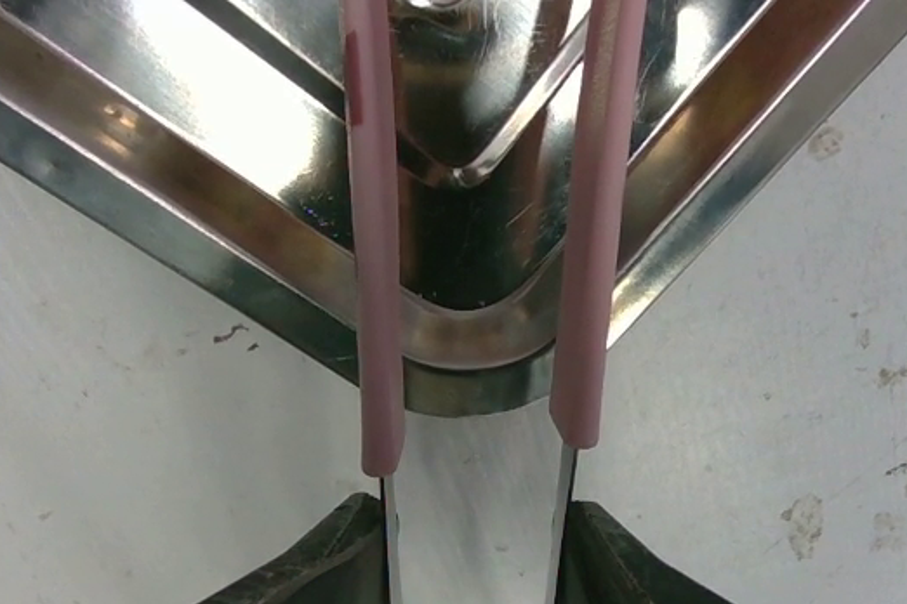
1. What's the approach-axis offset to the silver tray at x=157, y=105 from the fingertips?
5.2 cm.
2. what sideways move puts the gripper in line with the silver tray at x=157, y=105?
5.8 cm left.
